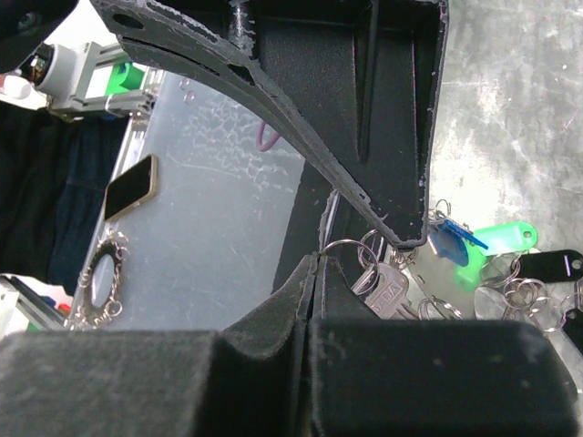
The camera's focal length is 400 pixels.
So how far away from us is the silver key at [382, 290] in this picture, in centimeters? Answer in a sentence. Relative to the camera, the silver key at [382, 290] sits at a depth of 34.5 centimeters.
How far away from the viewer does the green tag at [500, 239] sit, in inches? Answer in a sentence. The green tag at [500, 239] has a depth from the camera of 11.1 inches.
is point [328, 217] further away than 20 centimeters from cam yes
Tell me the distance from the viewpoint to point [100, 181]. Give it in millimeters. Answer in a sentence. In camera coordinates, point [100, 181] has a depth of 900 millimeters.
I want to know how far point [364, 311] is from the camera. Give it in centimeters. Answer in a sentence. Measured from the camera, point [364, 311] is 8.7 centimeters away.
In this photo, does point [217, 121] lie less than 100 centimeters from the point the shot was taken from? yes
